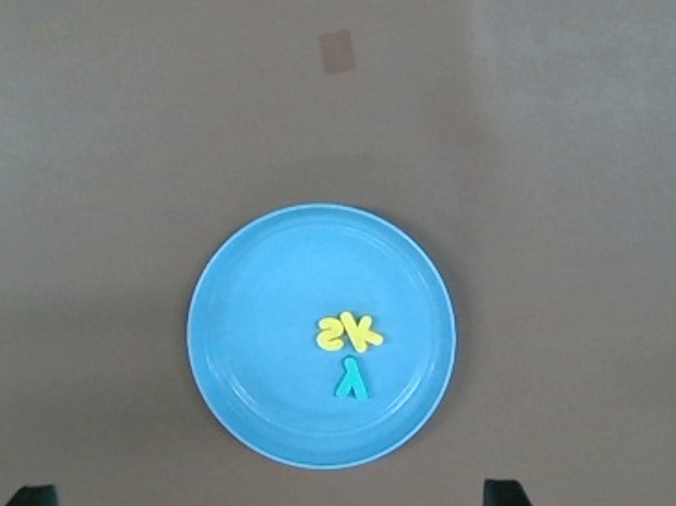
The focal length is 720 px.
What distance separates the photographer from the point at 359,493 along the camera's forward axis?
1.855ft

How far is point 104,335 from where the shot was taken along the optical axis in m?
0.562

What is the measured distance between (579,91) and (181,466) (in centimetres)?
41.8

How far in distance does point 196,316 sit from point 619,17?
0.379 m

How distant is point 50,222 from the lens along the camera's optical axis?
553 millimetres

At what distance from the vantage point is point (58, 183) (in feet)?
1.803

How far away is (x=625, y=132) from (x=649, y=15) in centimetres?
8.5

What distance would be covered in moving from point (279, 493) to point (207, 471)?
0.060m

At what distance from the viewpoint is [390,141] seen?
53.4 cm

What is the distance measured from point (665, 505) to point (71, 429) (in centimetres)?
46.6

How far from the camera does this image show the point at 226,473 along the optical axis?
56.9cm

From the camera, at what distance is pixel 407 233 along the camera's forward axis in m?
0.541

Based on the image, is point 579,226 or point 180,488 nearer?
point 579,226

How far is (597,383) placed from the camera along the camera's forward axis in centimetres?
54.6

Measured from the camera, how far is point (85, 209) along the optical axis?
55.1 centimetres

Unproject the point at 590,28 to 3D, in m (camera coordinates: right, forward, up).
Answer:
(0.183, 0.517, 0.163)

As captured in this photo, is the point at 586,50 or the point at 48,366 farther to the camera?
the point at 48,366

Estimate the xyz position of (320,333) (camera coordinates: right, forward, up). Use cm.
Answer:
(-1.4, 54.5, -6.0)

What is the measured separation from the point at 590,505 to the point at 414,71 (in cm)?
35.6

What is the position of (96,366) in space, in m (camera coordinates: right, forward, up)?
(-0.191, 0.565, -0.090)

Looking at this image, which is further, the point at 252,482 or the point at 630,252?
the point at 252,482
